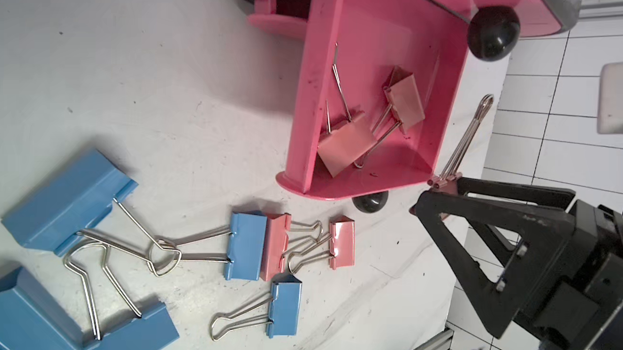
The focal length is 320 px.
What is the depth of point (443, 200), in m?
0.181
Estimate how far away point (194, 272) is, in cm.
24.1
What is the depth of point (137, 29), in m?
0.183
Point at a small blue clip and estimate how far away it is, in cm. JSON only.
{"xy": [71, 203], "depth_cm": 16.4}
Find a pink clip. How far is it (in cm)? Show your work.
Position in the image: (342, 225)
Edge pixels: (341, 216), (341, 266)
Size in the image = 266 - 216 = 50 px
Physical size ~ 5.5 cm
Depth = focal length * physical size / size in the image = 320 * 5.5 / 50 = 35.2 cm
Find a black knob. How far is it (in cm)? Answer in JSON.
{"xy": [495, 22], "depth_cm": 18.3}
